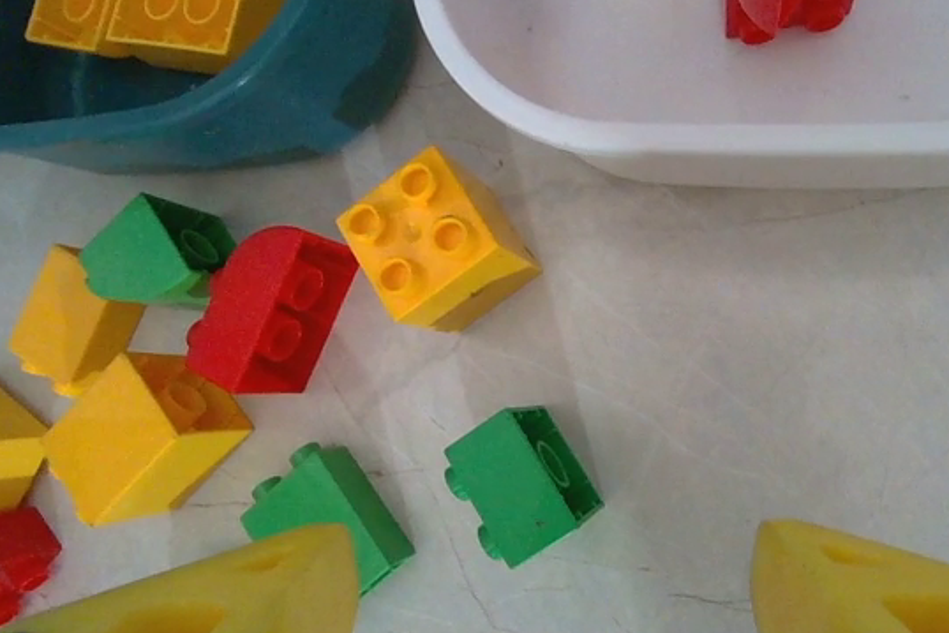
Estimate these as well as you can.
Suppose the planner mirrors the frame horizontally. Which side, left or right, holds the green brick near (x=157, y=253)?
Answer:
Right.
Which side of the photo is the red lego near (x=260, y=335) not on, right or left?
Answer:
Right.
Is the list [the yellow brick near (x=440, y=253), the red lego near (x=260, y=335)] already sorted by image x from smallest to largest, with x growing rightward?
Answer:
No.
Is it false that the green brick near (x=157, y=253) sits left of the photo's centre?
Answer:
No.
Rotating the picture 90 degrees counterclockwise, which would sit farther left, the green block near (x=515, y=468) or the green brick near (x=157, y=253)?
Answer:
The green brick.
